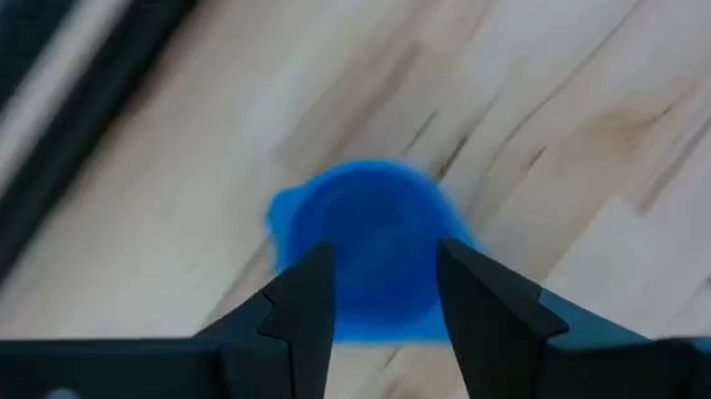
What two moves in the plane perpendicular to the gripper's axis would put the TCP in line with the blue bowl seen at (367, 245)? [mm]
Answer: 2 mm left and 28 mm down
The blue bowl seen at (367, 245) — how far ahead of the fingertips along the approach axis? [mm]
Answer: About 60 mm
